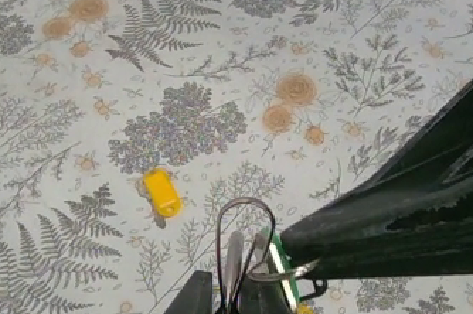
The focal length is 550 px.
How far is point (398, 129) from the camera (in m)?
0.526
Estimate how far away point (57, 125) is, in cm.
51.3
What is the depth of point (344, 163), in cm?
50.7
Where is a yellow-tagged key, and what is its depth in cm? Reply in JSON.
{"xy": [163, 194], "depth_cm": 47.9}
